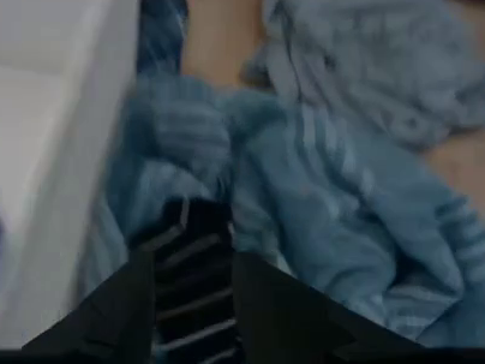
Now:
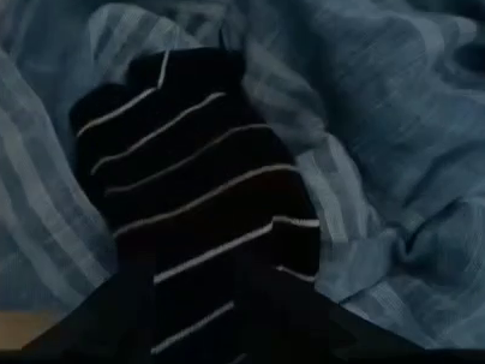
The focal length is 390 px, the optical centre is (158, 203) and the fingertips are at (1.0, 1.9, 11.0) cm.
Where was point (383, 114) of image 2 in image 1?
[307, 246]
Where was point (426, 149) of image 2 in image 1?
[331, 268]
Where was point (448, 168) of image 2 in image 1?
[342, 280]
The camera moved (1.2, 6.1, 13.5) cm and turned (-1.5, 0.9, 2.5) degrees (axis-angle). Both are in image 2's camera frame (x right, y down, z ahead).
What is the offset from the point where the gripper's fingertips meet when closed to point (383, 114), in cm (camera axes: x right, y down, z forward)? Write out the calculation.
Same point in image 1: (307, 246)
Lens distortion: small
Without the rotation = (307, 246) rotated by (1.5, -0.9, -2.5) degrees = (301, 229)
Shift in y = 229 - 114 = 115 px
Pixels from centre = 229 - 203 = 26 px
Depth = (focal length * move down - pixels from centre * move ahead) / shift = (390 * 6.1 - 26 * 13.5) / 115 = (2379 - 351) / 115 = 2028 / 115 = 17.6 cm
Right of the camera = (x - centre x) * depth / focal length = (383 - 158) * 17.6 / 390 = 10.2 cm
Down from the camera = (y - centre y) * depth / focal length = (114 - 203) * 17.6 / 390 = -4.0 cm
Offset = (right, down, depth) - fingertips = (10.2, -4.0, 17.6) - (1.0, 1.9, 11.0) = (9.2, -5.9, 6.6) cm
Between the fingers? no
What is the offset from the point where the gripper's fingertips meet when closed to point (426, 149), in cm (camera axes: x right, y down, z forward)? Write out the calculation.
Same point in image 1: (331, 268)
Lens distortion: small
Without the rotation = (331, 268) rotated by (1.5, -0.9, -2.5) degrees = (326, 250)
Shift in y = 250 - 149 = 101 px
Pixels from centre = 250 - 203 = 47 px
Depth = (focal length * move down - pixels from centre * move ahead) / shift = (390 * 6.1 - 47 * 13.5) / 101 = (2379 - 634.5) / 101 = 1744.5 / 101 = 17.3 cm
Right of the camera = (x - centre x) * depth / focal length = (426 - 158) * 17.3 / 390 = 11.9 cm
Down from the camera = (y - centre y) * depth / focal length = (149 - 203) * 17.3 / 390 = -2.4 cm
Offset = (right, down, depth) - fingertips = (11.9, -2.4, 17.3) - (1.0, 1.9, 11.0) = (10.9, -4.3, 6.3) cm
Between the fingers? no
